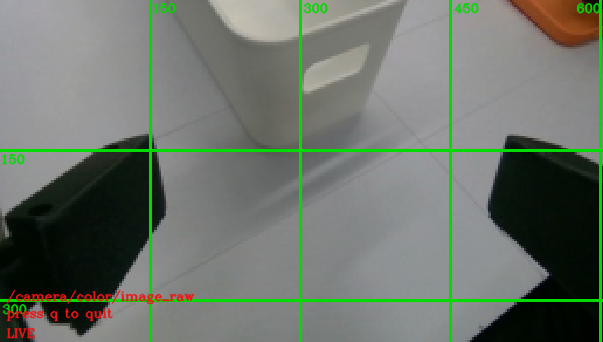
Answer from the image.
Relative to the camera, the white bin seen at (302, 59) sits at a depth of 155mm.
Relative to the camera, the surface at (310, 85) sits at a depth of 183mm.
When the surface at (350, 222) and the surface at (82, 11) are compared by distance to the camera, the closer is the surface at (350, 222).
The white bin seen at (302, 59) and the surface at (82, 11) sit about 241mm from each other.
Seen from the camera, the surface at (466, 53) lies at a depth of 276mm.
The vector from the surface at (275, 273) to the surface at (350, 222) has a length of 53mm.
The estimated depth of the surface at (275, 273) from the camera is 184mm.
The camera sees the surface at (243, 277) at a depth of 182mm.
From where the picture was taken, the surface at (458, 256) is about 192mm away.
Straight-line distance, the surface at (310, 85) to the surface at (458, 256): 129mm.
